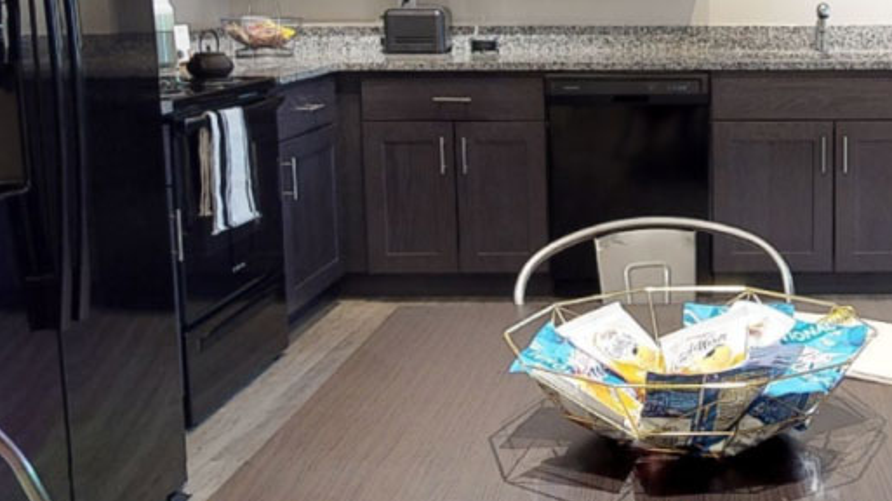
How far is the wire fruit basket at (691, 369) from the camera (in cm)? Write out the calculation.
Edges: (510, 369), (865, 348)
Physical size ~ 37.8 cm
Size in the image = sqrt((865 - 510)**2 + (369 - 348)**2) = 356 px
Focal length ~ 1230 px
Distance from the camera = focal length * physical size / size in the image = 1230 * 37.8 / 356 = 130.6 cm
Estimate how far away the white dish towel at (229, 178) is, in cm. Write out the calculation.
Edges: (215, 110), (231, 230)
Physical size ~ 35.2 cm
Size in the image = sqrt((231 - 215)**2 + (230 - 110)**2) = 121 px
Distance from the camera = focal length * physical size / size in the image = 1230 * 35.2 / 121 = 357.8 cm
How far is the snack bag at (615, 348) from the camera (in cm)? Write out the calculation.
Edges: (573, 318), (643, 383)
Physical size ~ 11.5 cm
Size in the image = sqrt((643 - 573)**2 + (383 - 318)**2) = 96 px
Distance from the camera = focal length * physical size / size in the image = 1230 * 11.5 / 96 = 147.3 cm
